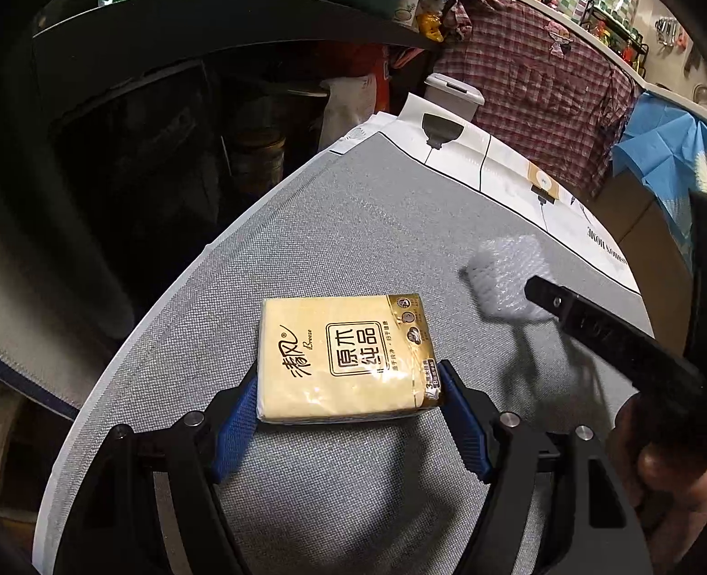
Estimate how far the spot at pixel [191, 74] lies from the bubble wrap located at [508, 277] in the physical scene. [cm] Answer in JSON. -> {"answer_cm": 37.1}
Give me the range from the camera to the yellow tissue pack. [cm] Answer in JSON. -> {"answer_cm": 10.5}
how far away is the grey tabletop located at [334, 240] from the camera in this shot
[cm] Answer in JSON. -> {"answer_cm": 17.2}
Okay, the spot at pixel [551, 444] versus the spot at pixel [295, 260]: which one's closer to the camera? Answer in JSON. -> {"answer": "spot at pixel [551, 444]"}
